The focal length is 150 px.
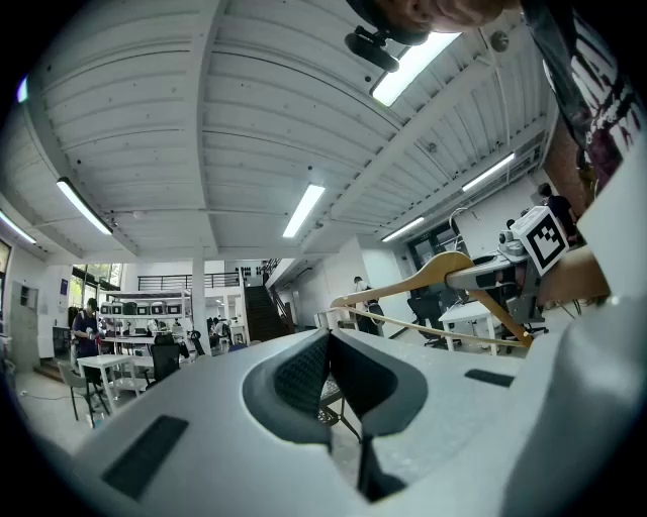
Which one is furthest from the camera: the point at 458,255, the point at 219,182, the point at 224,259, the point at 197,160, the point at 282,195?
the point at 224,259

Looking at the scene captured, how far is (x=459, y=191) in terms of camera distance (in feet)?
8.849

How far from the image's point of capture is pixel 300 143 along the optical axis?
4.558ft

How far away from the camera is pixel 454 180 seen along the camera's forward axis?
93.18 inches

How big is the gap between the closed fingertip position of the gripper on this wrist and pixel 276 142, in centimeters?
178.4

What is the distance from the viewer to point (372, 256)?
3.964 metres

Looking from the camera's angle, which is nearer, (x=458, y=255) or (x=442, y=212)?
(x=458, y=255)

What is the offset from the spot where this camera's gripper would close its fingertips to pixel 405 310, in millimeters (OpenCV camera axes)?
(2236, 1481, 3770)

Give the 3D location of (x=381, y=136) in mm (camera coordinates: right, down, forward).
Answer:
(641, -1385, 1441)

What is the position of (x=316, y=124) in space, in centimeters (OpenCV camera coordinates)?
(-9.0, -129.0, 121.7)

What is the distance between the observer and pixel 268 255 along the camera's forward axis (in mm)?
3556

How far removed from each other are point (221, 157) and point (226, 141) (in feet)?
0.655

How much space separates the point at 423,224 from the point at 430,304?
118.63 inches

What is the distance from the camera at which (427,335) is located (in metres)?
1.951

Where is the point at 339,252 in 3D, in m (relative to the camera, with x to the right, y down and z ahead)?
(0.387, -0.098, 4.513)

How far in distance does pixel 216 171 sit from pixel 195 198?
57.3 cm

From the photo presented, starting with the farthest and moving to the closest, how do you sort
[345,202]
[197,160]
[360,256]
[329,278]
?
[329,278] > [360,256] > [345,202] > [197,160]

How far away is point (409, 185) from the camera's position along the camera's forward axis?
2.409 metres

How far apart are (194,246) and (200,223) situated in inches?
39.03

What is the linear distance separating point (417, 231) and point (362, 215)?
2193 mm

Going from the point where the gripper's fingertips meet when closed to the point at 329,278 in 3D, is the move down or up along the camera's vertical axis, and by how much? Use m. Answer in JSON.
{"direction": "down", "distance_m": 0.672}

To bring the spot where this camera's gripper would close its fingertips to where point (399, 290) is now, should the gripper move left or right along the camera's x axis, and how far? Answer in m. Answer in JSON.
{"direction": "right", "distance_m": 0.129}

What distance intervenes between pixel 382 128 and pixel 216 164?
186.3 cm

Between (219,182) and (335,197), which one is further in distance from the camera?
(335,197)

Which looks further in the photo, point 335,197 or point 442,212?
point 442,212

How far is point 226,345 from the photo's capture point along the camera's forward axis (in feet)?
13.371

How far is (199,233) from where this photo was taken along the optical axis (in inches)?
93.24
